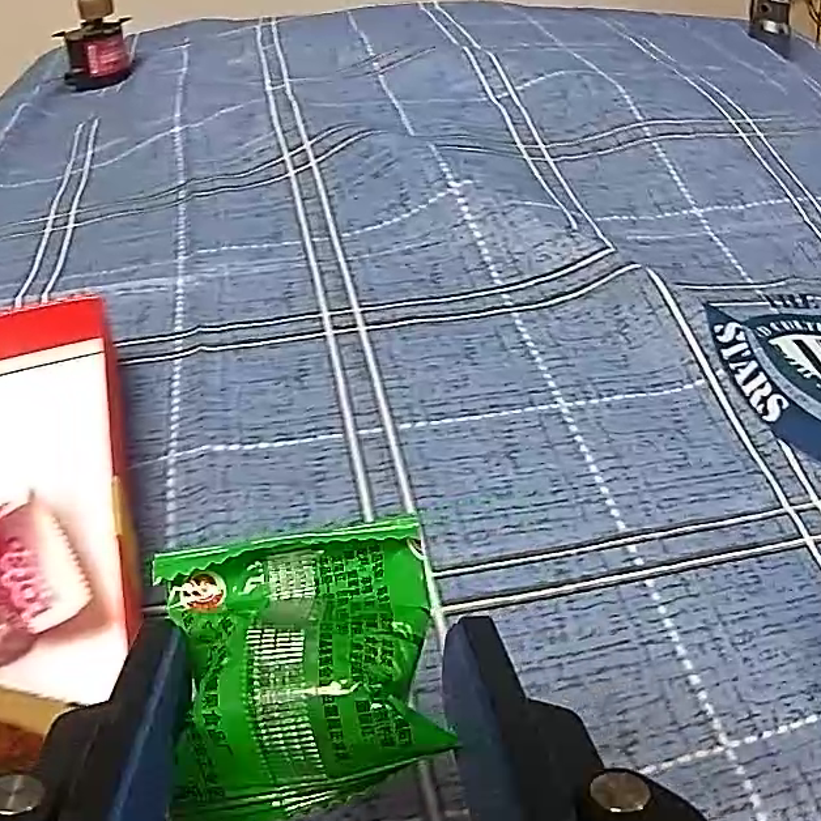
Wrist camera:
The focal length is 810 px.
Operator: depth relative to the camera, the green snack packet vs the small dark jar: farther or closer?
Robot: Closer.
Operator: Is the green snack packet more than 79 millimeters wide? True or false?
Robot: False.
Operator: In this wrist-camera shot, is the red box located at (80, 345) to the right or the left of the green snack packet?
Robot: Left.
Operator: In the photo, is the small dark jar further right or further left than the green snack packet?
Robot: Left.
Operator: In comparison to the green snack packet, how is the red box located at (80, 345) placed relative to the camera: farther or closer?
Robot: Farther.
